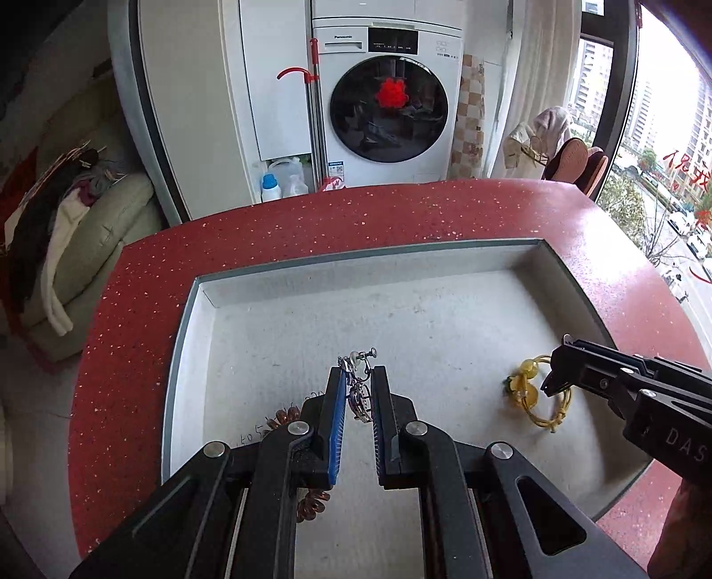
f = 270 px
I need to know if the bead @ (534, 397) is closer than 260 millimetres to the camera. yes
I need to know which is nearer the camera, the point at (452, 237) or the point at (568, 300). point at (568, 300)
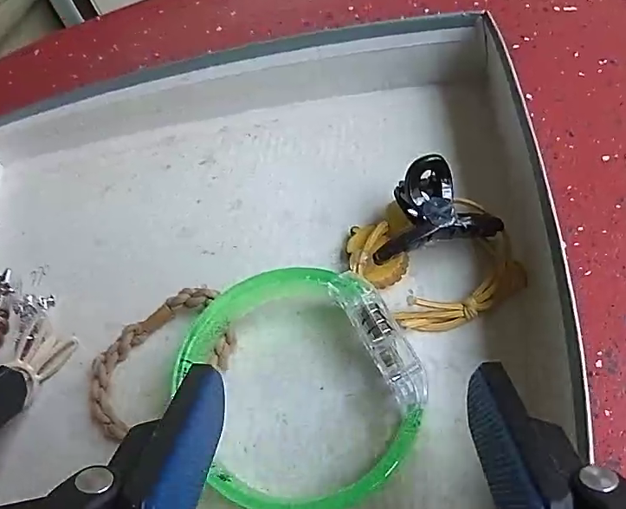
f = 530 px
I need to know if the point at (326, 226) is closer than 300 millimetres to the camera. yes
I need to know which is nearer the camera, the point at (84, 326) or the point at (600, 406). point at (600, 406)
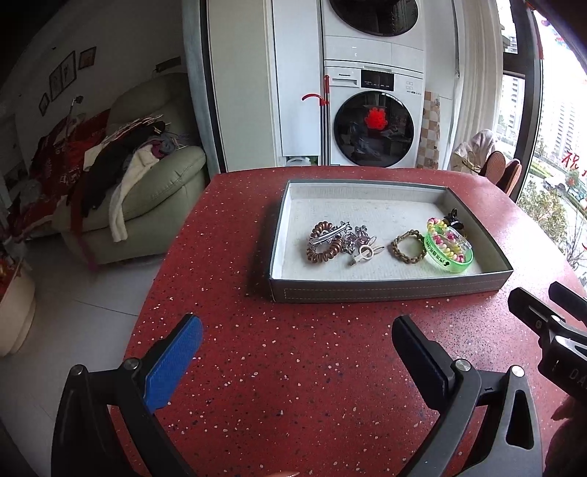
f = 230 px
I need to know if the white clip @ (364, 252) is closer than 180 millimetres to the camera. no
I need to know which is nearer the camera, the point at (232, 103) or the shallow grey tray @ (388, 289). shallow grey tray @ (388, 289)
